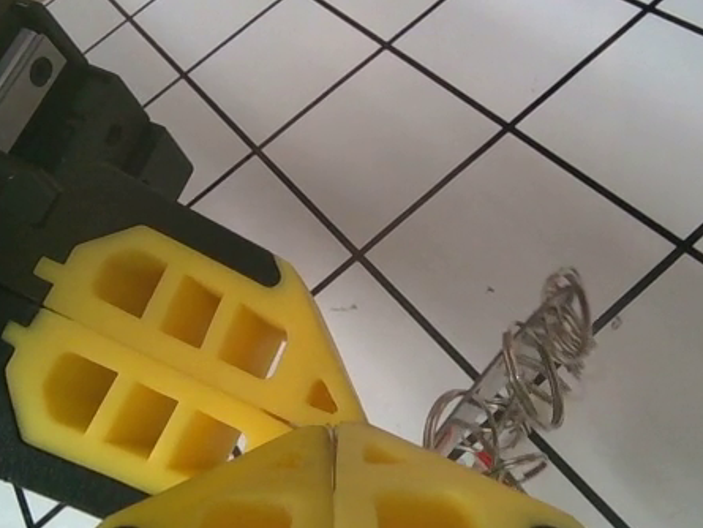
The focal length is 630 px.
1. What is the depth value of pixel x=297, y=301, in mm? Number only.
112
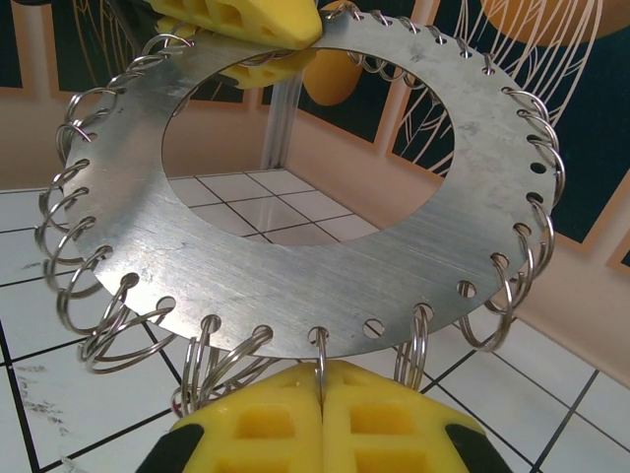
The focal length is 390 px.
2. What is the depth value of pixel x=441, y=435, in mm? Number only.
60
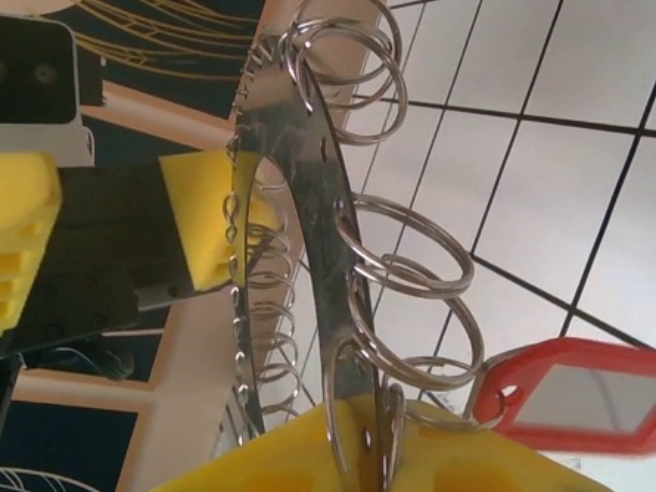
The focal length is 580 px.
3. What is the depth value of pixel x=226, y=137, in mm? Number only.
707
